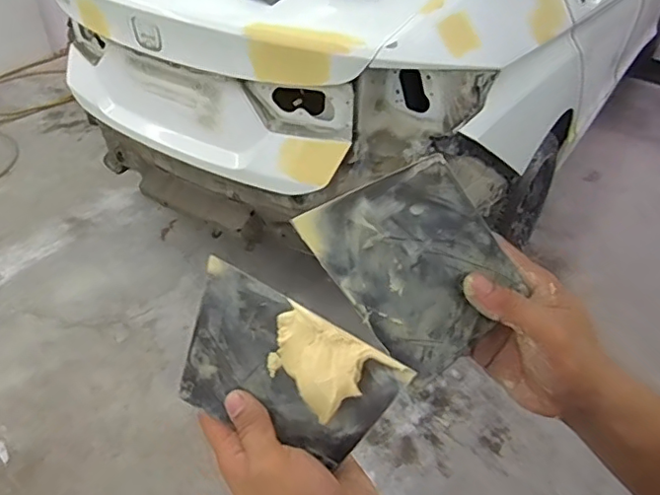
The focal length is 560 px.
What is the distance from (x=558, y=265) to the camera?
2.264 metres

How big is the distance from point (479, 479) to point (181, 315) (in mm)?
1205

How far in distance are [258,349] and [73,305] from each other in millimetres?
2157

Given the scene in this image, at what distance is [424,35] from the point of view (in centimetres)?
129.1

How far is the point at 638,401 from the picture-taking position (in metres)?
0.366

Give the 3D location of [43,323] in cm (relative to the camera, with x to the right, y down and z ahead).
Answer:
(-110.9, 29.7, 216.6)

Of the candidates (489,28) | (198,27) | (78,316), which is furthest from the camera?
(78,316)

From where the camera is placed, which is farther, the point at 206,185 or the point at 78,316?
the point at 78,316

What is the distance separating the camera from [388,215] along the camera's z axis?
350mm

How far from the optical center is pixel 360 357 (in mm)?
330

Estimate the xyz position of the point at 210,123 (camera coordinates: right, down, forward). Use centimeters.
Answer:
(-32.7, -33.9, 153.8)

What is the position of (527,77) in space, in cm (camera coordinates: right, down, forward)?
(66.8, -57.6, 191.3)

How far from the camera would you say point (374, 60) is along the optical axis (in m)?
1.242

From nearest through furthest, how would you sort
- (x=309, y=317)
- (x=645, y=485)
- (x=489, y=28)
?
1. (x=309, y=317)
2. (x=645, y=485)
3. (x=489, y=28)

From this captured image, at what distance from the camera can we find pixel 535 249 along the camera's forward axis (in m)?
2.448

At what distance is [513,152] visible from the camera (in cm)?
210.4

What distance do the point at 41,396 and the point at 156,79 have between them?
1131mm

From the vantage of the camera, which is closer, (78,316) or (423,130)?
(423,130)

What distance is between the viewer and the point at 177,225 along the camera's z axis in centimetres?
252.9

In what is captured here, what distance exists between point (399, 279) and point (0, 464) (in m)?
1.791

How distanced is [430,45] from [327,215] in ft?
3.554

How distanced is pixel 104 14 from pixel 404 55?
848 mm
